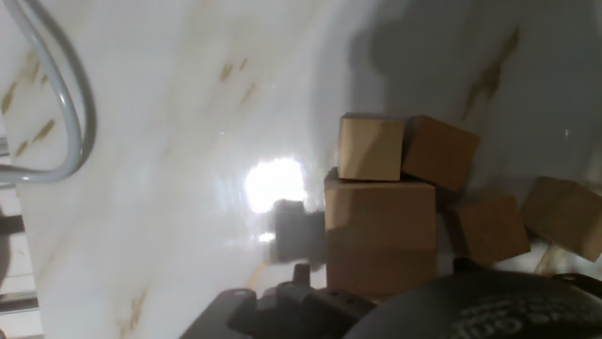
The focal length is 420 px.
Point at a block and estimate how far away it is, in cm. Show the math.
Pixel: (371, 133)
Endpoints: (340, 145), (402, 148)
Apparent size = √((402 − 340)² + (148 − 145)²) = 62 px
Actual size ≈ 3.0 cm
Depth = focal length × actual size ÷ apparent size = 420 × 3.0 ÷ 62 = 20.3 cm
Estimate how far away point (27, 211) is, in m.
0.243
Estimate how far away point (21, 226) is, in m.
0.246
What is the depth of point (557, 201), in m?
0.211
